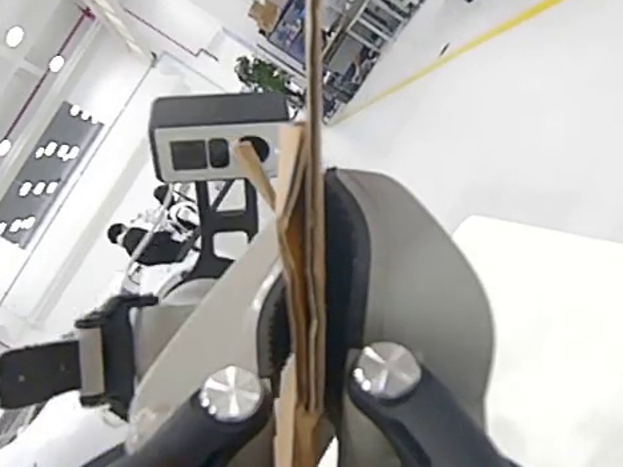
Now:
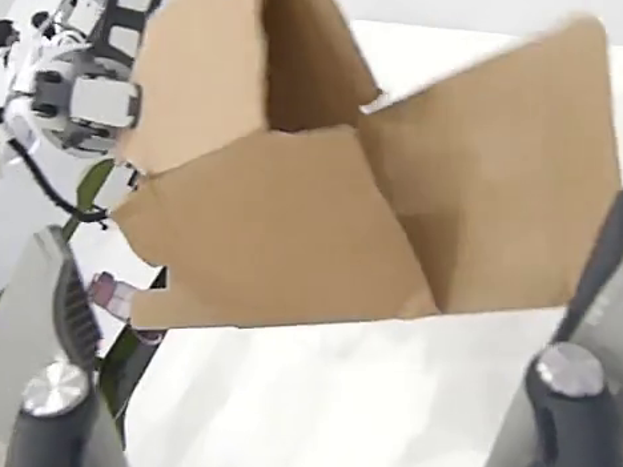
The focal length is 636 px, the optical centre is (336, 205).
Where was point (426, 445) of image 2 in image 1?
out of view
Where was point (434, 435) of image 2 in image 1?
out of view
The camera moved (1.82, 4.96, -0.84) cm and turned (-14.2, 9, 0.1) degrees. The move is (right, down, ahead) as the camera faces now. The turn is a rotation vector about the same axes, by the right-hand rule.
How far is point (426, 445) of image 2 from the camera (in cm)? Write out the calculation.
Match in image 1: out of view, so can't triangulate
Depth ≈ 35.3 cm
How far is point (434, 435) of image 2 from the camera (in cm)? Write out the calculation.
Match in image 1: out of view, so can't triangulate
Depth ≈ 35.2 cm
